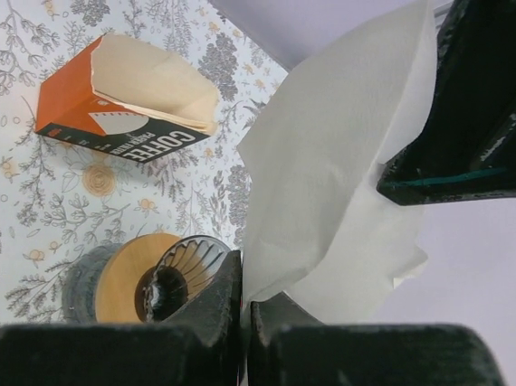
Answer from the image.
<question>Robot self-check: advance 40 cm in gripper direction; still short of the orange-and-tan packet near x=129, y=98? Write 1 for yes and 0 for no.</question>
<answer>0</answer>
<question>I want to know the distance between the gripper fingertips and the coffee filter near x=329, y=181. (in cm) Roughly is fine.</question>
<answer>6</answer>
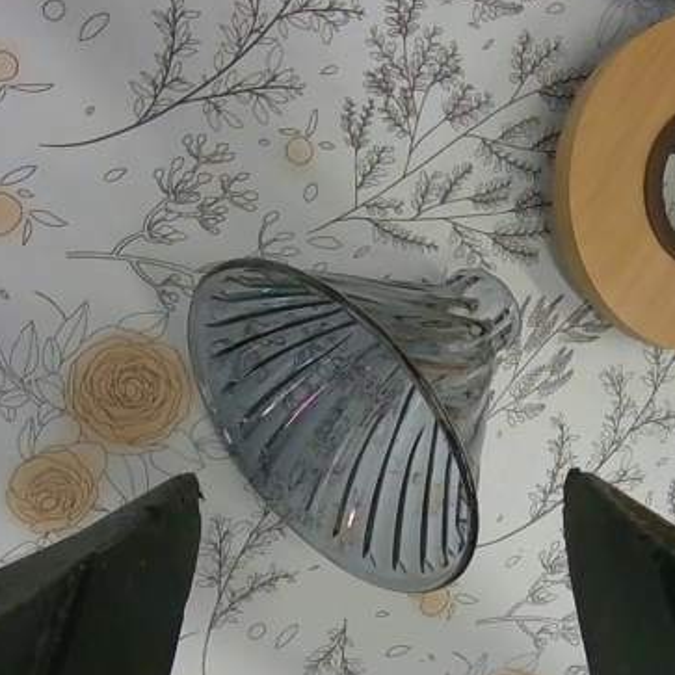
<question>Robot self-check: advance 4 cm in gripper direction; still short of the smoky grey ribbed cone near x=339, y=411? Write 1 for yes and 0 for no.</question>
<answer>1</answer>
